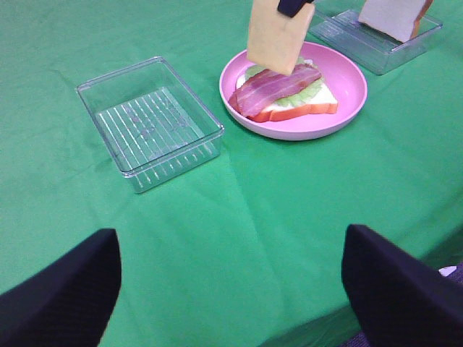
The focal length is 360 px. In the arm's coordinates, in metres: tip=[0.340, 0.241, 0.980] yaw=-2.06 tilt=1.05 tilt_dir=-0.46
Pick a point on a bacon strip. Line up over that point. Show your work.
Bacon strip: pixel (269, 86)
Where the gripper would land: below the picture
Offset right in the picture ≈ 0.052 m
Offset up in the picture ≈ 0.351 m
Picture right, in the arm's axes = (cos(yaw), sin(yaw)) = (cos(-2.06), sin(-2.06)) = (-0.470, -0.883)
Picture up, in the arm's axes = (-sin(yaw), cos(yaw)) = (0.883, -0.470)
Move = offset right × picture right + offset up × picture up = 0.052 × (-0.470, -0.883) + 0.351 × (0.883, -0.470) = (0.285, -0.211) m
Target = tip + move = (0.340, 0.241) + (0.285, -0.211) = (0.625, 0.030) m
Distance to move = √(0.285² + (-0.211)²) = 0.355 m
Already lined up (within 0.02 m)? 0.355 ≥ 0.02, so no
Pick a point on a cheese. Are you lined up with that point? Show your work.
Cheese: pixel (277, 35)
Where the gripper would land: below the picture
Offset right in the picture ≈ 0.053 m
Offset up in the picture ≈ 0.325 m
Picture right, in the arm's axes = (cos(yaw), sin(yaw)) = (cos(-2.06), sin(-2.06)) = (-0.470, -0.883)
Picture up, in the arm's axes = (-sin(yaw), cos(yaw)) = (0.883, -0.470)
Move = offset right × picture right + offset up × picture up = 0.053 × (-0.470, -0.883) + 0.325 × (0.883, -0.470) = (0.262, -0.200) m
Target = tip + move = (0.340, 0.241) + (0.262, -0.200) = (0.602, 0.041) m
Distance to move = √(0.262² + (-0.200)²) = 0.330 m
Lined up (within 0.02 m)? 0.330 ≥ 0.02, so no
